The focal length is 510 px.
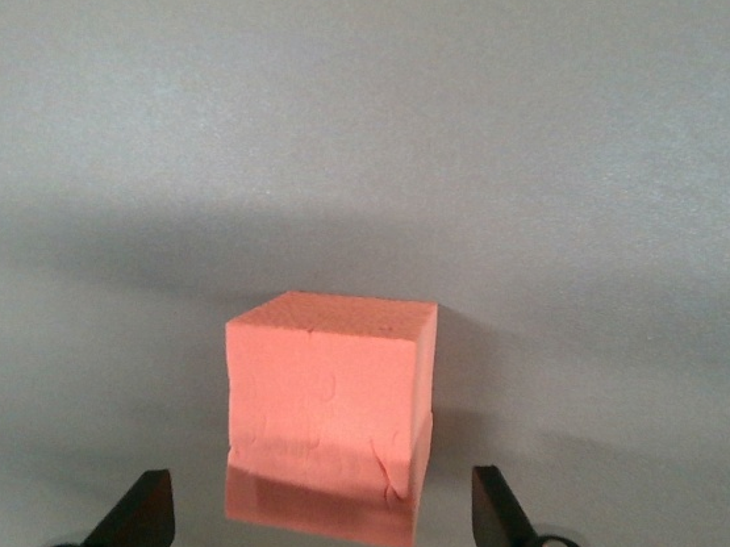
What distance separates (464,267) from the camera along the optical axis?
18.8cm

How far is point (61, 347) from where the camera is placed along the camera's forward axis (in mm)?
227

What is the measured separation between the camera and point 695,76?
168 millimetres

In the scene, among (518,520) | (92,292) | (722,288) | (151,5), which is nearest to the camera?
(518,520)

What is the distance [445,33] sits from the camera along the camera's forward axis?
18.1cm

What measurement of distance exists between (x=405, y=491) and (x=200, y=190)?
0.14 meters

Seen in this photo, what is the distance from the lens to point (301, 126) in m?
0.19

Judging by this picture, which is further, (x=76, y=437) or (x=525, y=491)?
(x=76, y=437)

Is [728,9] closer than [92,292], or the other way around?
[728,9]

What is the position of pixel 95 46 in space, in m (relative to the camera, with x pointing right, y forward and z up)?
(-0.109, 0.206, 0.092)

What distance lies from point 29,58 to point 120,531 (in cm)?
19.9

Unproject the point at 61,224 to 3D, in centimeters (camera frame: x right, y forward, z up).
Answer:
(-13.3, 22.0, 2.2)

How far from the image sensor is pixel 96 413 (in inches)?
8.96

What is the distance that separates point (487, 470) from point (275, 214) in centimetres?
12.0

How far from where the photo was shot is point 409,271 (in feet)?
0.63

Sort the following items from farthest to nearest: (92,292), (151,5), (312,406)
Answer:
(92,292) > (151,5) > (312,406)

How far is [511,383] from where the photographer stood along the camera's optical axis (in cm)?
19.0

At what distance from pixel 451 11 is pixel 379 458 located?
150mm

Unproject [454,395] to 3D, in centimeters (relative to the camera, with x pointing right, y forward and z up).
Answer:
(3.4, 19.4, -4.7)

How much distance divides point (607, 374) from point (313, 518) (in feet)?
0.38

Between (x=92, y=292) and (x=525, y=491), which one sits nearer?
(x=525, y=491)

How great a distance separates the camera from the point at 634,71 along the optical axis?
17.0cm

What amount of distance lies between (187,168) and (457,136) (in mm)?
107
